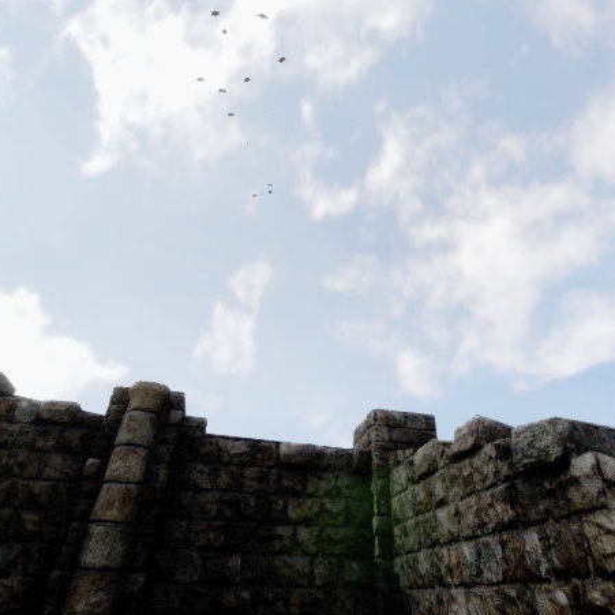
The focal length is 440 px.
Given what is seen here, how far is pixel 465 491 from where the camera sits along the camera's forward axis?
5.40 meters

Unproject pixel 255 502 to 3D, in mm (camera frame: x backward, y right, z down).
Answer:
(-7426, -923, 3478)

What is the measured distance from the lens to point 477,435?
5.34m

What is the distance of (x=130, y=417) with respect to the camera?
7307 mm

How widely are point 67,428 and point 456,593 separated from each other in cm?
666

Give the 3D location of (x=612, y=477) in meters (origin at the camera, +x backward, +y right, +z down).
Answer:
(-3.49, 2.40, 1.37)

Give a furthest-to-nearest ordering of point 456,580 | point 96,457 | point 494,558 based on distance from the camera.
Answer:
point 96,457 → point 456,580 → point 494,558

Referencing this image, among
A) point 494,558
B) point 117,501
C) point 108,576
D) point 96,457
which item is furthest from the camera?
point 96,457

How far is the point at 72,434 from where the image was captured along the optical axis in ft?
24.4

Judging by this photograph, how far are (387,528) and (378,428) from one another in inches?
70.6

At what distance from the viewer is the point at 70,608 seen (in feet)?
18.3

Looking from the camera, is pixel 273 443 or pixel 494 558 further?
pixel 273 443

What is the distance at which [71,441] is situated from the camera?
7369 mm

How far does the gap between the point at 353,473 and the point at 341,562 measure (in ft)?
5.01

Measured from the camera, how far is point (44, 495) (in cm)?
678

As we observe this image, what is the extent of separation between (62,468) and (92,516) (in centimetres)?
119

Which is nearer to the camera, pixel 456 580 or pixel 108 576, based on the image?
pixel 456 580

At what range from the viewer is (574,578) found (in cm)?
361

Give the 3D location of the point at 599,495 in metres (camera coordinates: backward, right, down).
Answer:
(-3.57, 2.36, 1.55)

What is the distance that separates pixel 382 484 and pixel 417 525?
1373mm

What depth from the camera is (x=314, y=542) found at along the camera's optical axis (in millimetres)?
7247

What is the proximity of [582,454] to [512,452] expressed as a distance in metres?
0.86

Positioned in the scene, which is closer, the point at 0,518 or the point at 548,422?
the point at 548,422
